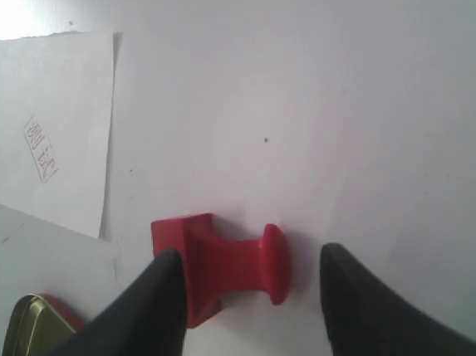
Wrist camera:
Vertical direction of the white paper seen at 45,88 from the red stamp in the frame: up
Compared with the white paper seen at 45,88, the jaws are further to the right in the image.
Best lateral move for the gripper to clear the red stamp: right.
